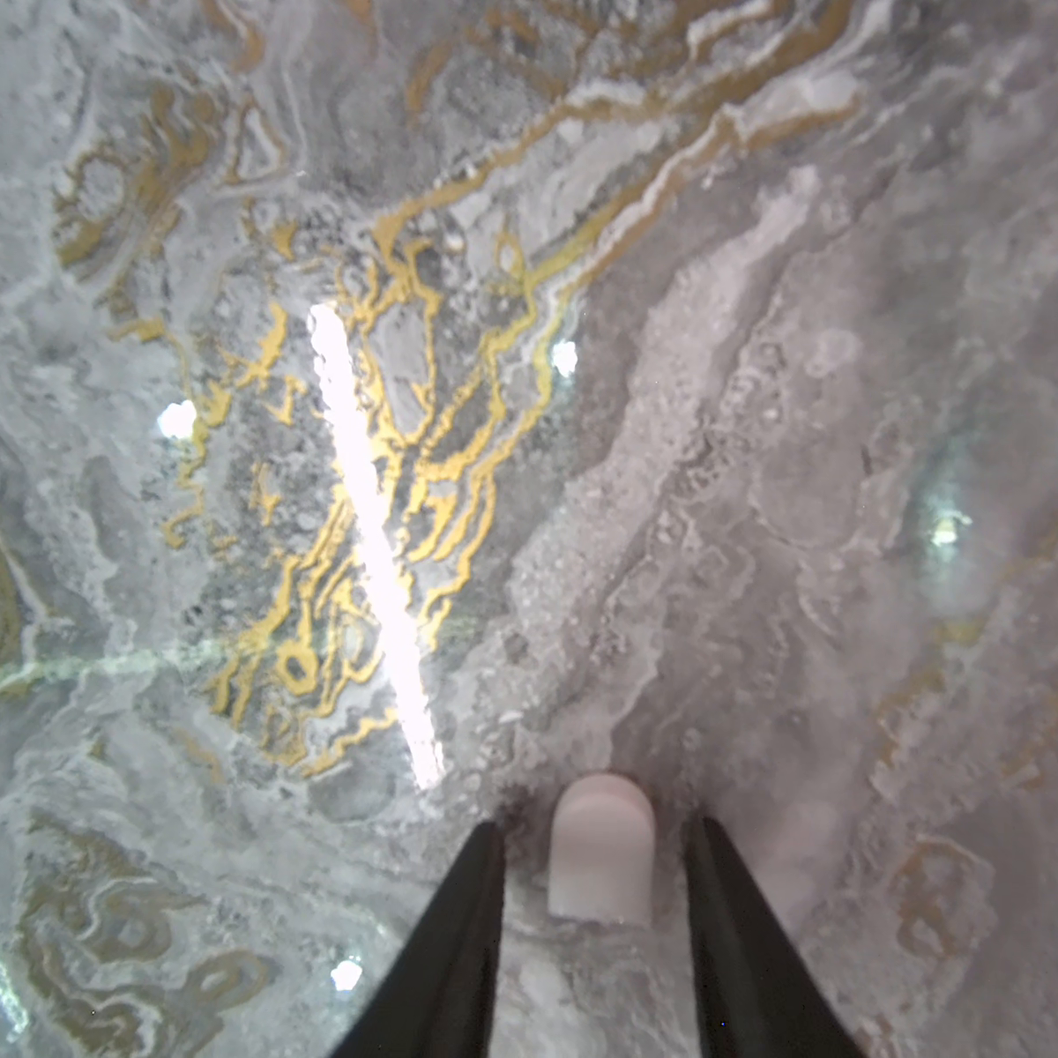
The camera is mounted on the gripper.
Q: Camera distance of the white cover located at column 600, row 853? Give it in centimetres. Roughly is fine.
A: 9 cm.
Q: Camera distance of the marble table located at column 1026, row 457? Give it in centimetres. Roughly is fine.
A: 8 cm.
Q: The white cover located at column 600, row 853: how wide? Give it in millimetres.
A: 16 mm.
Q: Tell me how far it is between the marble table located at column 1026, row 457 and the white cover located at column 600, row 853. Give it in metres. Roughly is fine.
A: 0.08 m.
